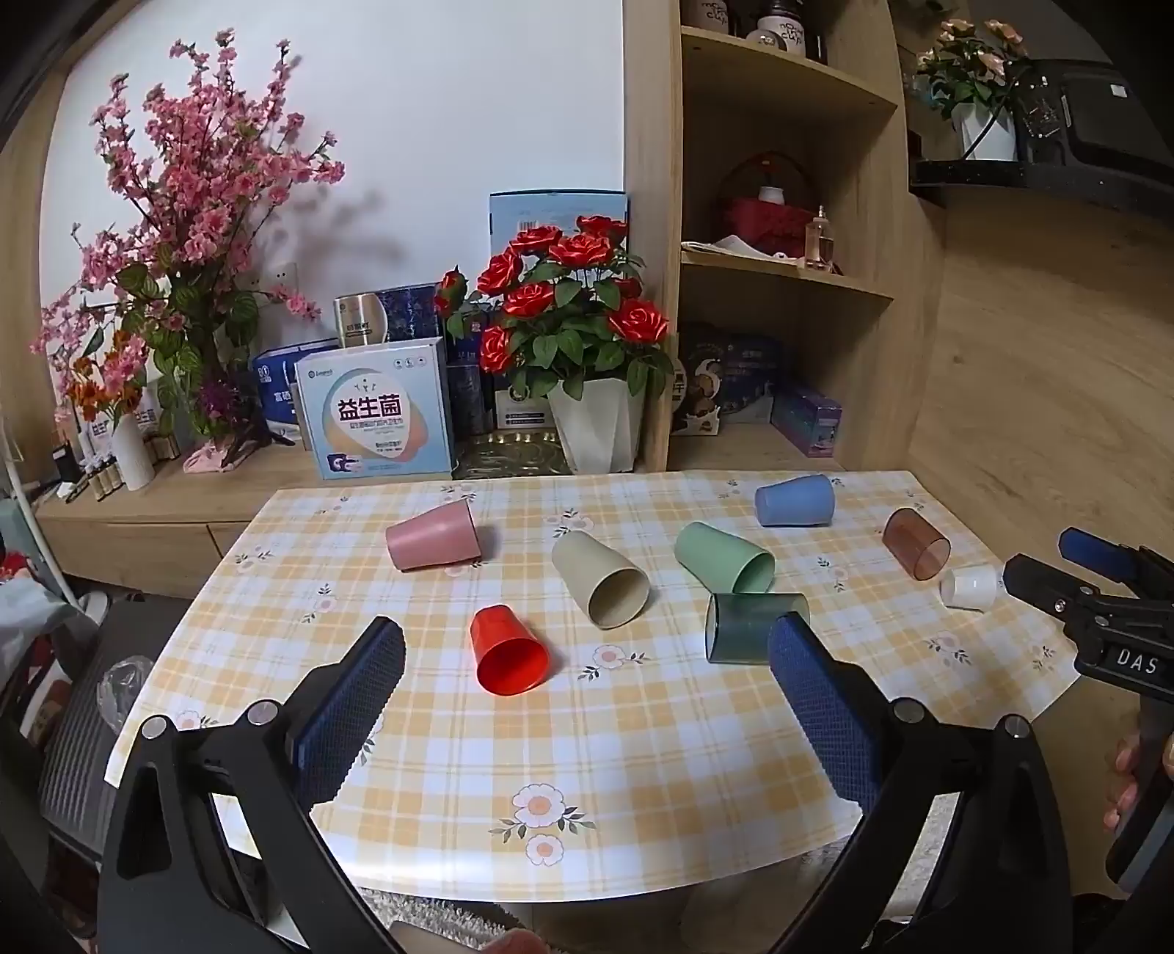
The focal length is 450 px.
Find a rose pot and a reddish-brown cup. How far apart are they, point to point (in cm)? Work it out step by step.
Rose pot: at (601, 425), depth ≈ 69.8 cm
Reddish-brown cup: at (910, 538), depth ≈ 48.7 cm
Gap in the image plane ≈ 44.2 cm
Depth gap = 69.8 − 48.7 = 21.1 cm
Total distance = √(gap in the image plane² + depth gap²) = √(44.2² + 21.1²) = 49.0 cm
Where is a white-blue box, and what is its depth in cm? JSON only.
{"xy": [376, 402], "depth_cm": 71.3}
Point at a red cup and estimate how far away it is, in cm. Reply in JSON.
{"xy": [511, 660], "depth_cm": 39.3}
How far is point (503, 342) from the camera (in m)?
0.598
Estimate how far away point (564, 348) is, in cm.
53.5
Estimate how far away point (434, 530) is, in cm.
49.4
